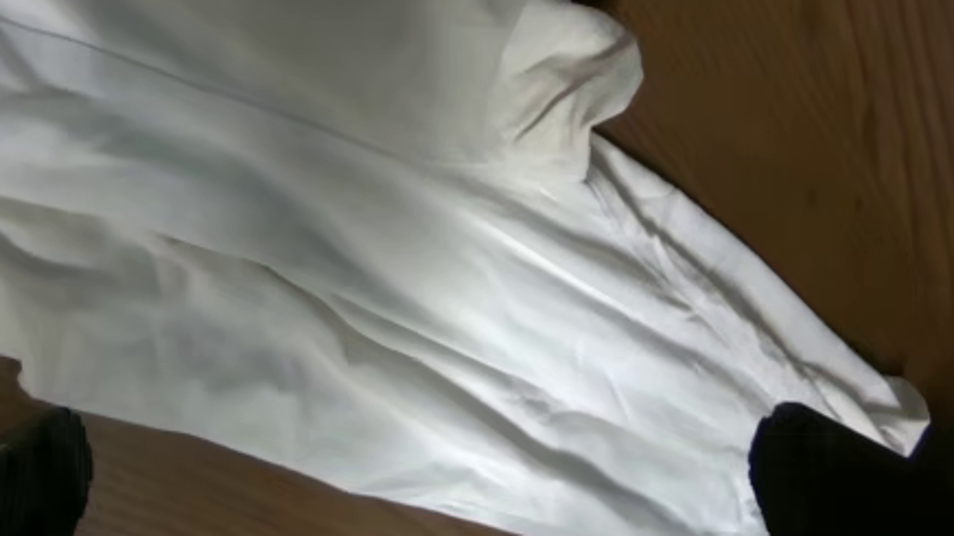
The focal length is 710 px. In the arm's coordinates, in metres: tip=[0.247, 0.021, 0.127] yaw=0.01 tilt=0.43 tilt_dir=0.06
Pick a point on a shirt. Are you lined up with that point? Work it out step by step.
Shirt: at (268, 125)
Going straight down, the gripper lands at: (222, 123)
Gap right in the image ≈ 0.013 m
Gap up in the image ≈ -0.002 m
Image right, in the arm's axes = (cos(yaw), sin(yaw)) = (cos(0.01), sin(0.01)) = (1.000, 0.010)
Image up, in the arm's axes = (-sin(yaw), cos(yaw)) = (-0.010, 1.000)
Move = gap right × image right + gap up × image up = 0.013 × (1.000, 0.010) + (-0.002) × (-0.010, 1.000) = (0.013, -0.002) m
Target = tip + move = (0.247, 0.021) + (0.013, -0.002) = (0.260, 0.019) m
Length of the move = √(0.013² + (-0.002)²) = 0.013 m
Lined up (within 0.02 m)? 0.013 < 0.02, so yes
